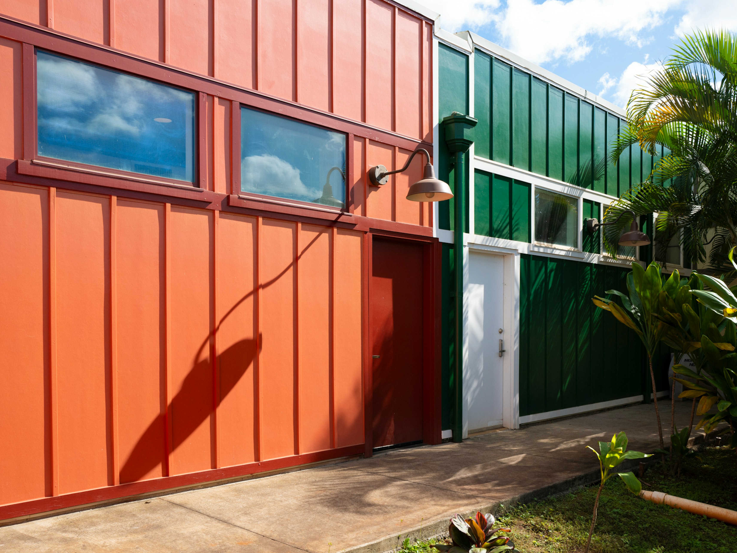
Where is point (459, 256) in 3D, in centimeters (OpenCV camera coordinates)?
(113, -24, 768)

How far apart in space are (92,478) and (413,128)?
5.00m

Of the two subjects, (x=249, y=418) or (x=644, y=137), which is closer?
(x=249, y=418)

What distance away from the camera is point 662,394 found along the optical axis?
39.8 ft

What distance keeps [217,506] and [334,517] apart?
95cm

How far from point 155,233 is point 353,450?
9.99 ft

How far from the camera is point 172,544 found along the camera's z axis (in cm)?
394

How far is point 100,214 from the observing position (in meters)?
4.72

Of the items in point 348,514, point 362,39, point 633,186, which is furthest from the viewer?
point 633,186

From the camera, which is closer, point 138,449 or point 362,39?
point 138,449

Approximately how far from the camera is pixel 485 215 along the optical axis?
8.29 meters

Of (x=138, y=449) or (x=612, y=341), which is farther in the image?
(x=612, y=341)

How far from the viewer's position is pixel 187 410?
5.15 metres

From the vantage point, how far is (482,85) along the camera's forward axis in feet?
27.4

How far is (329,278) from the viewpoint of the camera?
634 cm

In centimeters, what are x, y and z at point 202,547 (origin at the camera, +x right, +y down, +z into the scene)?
(-105, 172, 392)

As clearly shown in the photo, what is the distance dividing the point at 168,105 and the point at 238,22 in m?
1.10

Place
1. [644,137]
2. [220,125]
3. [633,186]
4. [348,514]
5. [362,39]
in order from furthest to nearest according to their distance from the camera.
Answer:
[633,186] > [644,137] > [362,39] > [220,125] > [348,514]

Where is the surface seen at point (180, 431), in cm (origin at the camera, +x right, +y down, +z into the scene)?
(-156, 129, 510)

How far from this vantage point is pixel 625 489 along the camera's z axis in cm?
570

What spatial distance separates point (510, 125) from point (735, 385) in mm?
4662

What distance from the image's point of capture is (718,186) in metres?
8.27

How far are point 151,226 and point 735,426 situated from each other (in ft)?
17.4
